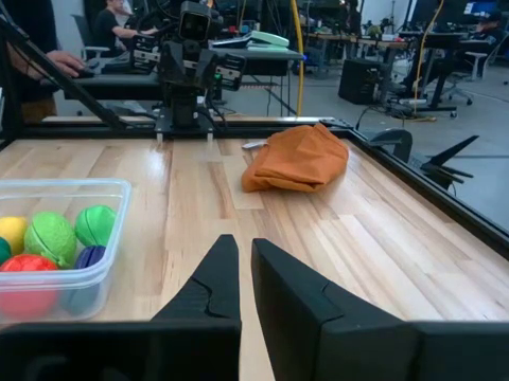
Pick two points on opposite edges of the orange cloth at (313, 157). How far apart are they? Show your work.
Real size ≈ 15.9 cm
Opposite edges: (257, 157), (347, 158)
Apparent size = √((347 − 257)² + (158 − 157)²) = 90 px
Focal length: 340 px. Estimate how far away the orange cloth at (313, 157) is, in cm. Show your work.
Depth = focal length × real size / apparent size = 340 × 15.9 / 90 = 60.1 cm
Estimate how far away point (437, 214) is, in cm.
48.1
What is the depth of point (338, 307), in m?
0.06
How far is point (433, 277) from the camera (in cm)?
36.2
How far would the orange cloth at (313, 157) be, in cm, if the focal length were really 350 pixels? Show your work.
Depth = focal length × real size / apparent size = 350 × 15.9 / 90 = 61.8 cm
